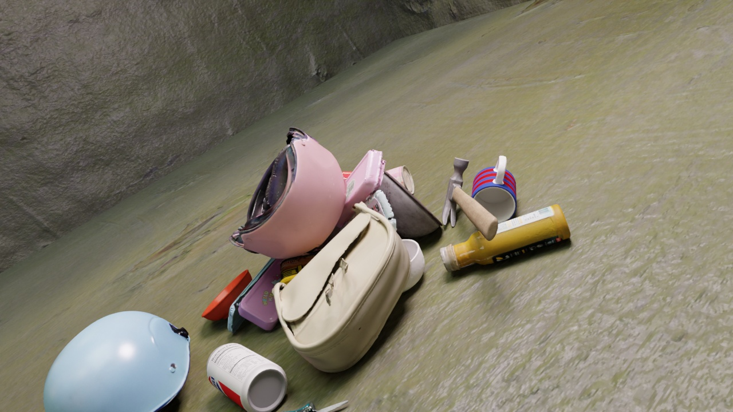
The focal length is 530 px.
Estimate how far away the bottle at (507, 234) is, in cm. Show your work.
Edge pixels: (442, 262), (566, 221)
Physical span: about 19.5 cm
Apparent span = sqrt((566 - 442)^2 + (262 - 221)^2) = 131 px
Depth = focal length * physical span / apparent span = 530 * 19.5 / 131 = 78.9 cm
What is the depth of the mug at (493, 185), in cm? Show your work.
Edge pixels: (499, 155), (499, 223)
Physical span: about 11.4 cm
Apparent span = 223 - 155 = 68 px
Depth = focal length * physical span / apparent span = 530 * 11.4 / 68 = 88.9 cm
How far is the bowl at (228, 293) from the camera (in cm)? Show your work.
Edge pixels: (250, 273), (208, 320)
Physical span: about 12.0 cm
Apparent span = sqrt((250 - 208)^2 + (320 - 273)^2) = 63 px
Depth = focal length * physical span / apparent span = 530 * 12.0 / 63 = 101.0 cm
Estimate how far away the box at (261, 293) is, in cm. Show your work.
Edge pixels: (228, 330), (316, 250)
Physical span: about 22.6 cm
Apparent span = sqrt((316 - 228)^2 + (330 - 250)^2) = 119 px
Depth = focal length * physical span / apparent span = 530 * 22.6 / 119 = 100.7 cm
